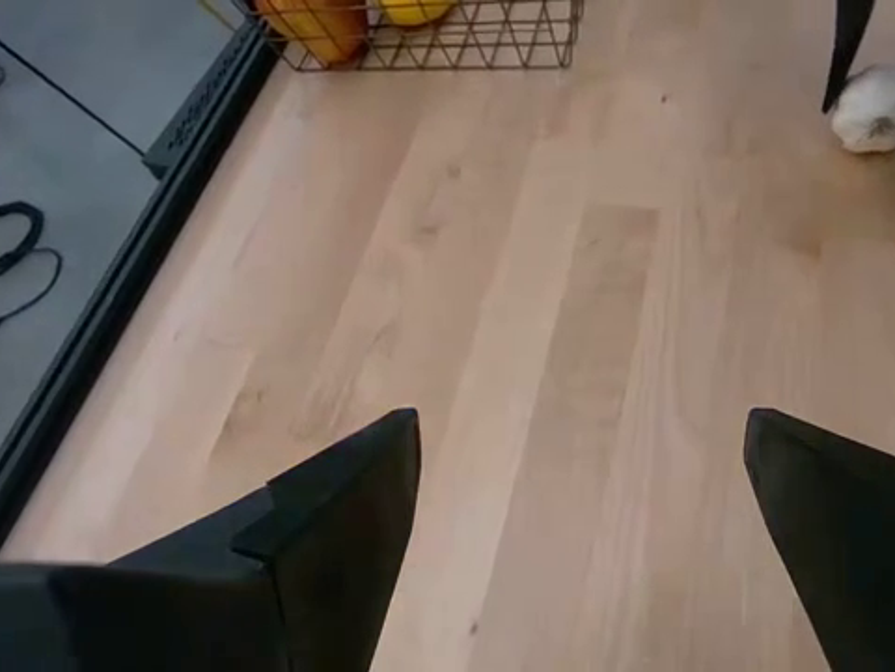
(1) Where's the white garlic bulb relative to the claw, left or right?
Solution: right
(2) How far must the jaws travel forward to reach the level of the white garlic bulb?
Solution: ~27 centimeters
